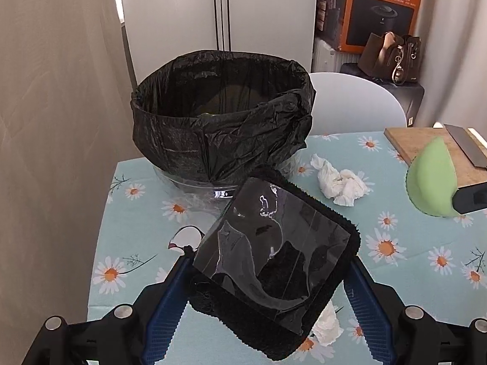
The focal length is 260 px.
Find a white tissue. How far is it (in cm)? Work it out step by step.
Pixel: (344, 187)
Edge pixels: (311, 163), (358, 198)
Size in the image = √((358 − 311)² + (198 − 163)²) = 59 px
True size ≈ 9.7 cm
Distance from the camera = focal length × true size ÷ size in the image = 260 × 9.7 ÷ 59 = 42.7 cm
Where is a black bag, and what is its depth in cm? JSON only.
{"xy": [215, 116], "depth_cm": 23.5}
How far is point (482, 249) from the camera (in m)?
0.344
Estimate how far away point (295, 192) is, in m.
0.109
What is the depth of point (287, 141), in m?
0.274
